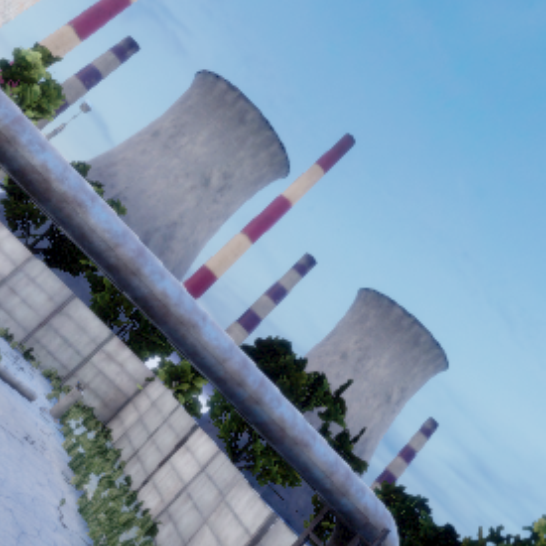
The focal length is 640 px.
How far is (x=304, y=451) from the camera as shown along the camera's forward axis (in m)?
9.04

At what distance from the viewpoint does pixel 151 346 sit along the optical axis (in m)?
39.5

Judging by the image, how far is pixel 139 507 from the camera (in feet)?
86.7

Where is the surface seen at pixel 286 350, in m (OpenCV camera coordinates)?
(0.78, 3.53, 30.26)

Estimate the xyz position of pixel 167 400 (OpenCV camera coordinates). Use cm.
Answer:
(-503, 612, 3229)

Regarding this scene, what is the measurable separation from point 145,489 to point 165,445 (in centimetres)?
214

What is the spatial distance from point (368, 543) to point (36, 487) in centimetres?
1153

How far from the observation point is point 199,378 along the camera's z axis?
121 ft

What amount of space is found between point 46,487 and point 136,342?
2043 centimetres

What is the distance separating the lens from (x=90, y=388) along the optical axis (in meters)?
35.0

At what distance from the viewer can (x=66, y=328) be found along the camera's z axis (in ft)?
112

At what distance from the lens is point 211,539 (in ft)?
70.6

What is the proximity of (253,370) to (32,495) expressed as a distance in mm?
11165

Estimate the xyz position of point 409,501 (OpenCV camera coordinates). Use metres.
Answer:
(5.43, 8.77, 25.04)

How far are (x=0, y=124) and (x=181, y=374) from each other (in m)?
30.2

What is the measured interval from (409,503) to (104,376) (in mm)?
17896

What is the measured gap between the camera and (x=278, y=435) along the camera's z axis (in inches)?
351

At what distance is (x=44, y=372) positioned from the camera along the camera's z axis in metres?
33.5
